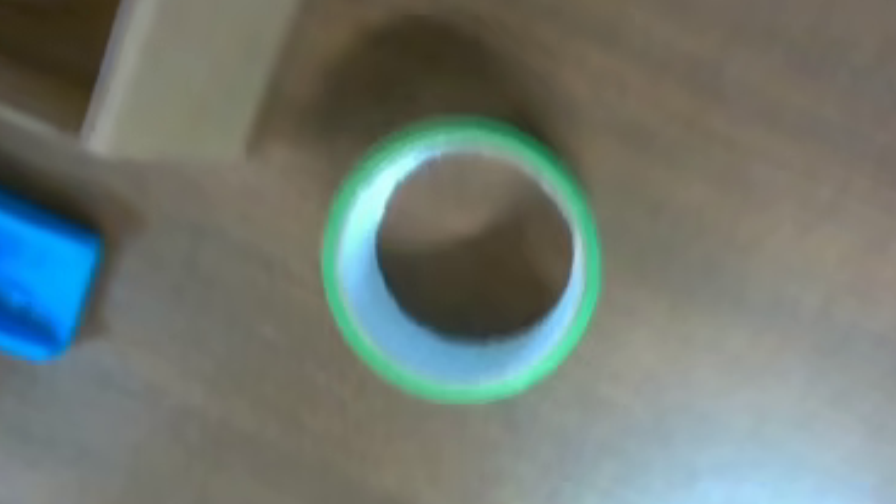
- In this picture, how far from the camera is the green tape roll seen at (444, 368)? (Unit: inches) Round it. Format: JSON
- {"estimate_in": 11}
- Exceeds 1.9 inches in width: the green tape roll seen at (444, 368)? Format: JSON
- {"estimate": true}
